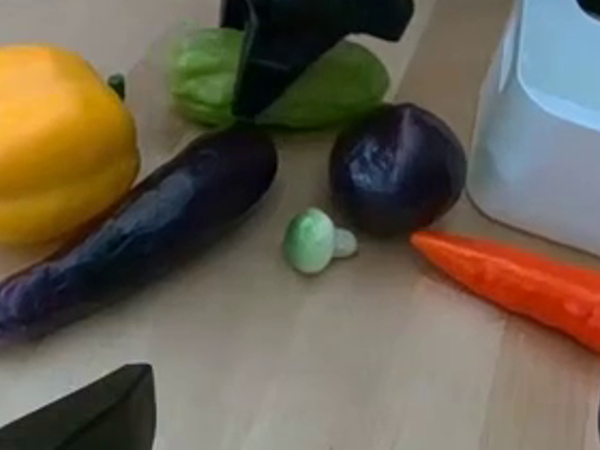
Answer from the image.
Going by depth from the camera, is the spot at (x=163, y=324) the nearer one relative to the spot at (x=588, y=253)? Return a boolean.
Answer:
True
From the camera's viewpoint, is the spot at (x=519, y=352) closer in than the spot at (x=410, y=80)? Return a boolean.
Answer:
True
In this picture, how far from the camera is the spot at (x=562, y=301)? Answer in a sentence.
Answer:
The z-distance from the camera to the spot at (x=562, y=301) is 325 mm.
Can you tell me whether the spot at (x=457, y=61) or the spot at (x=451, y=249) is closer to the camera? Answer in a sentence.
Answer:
Between the spot at (x=457, y=61) and the spot at (x=451, y=249), the one that comes first in depth is the spot at (x=451, y=249).
